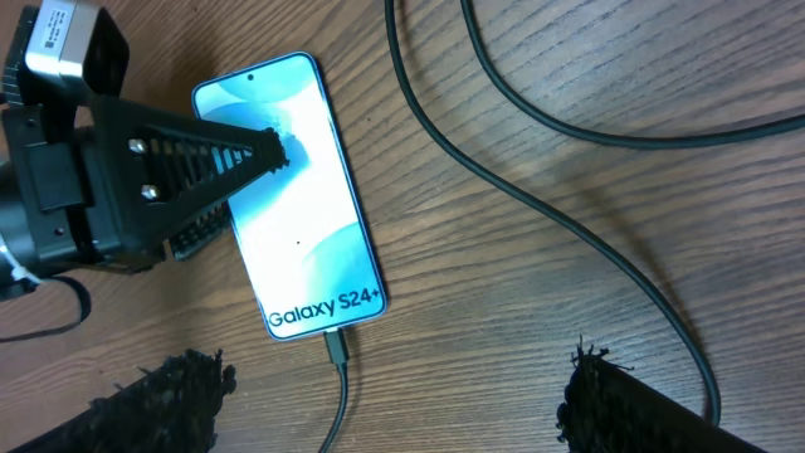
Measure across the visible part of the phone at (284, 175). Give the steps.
Real size ≈ 16.3 cm
Endpoints: (250, 68), (334, 328)
Size in the image = √((334 - 250)² + (328 - 68)²) = 273 px
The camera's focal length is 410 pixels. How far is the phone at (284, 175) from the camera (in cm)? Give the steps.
Depth = focal length · real size / size in the image = 410 · 16.3 / 273 = 24.5 cm
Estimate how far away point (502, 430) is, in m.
0.238
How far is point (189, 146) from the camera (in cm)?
19.2
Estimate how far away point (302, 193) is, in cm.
24.3
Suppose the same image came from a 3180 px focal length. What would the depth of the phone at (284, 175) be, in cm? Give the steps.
Depth = focal length · real size / size in the image = 3180 · 16.3 / 273 = 189.9 cm
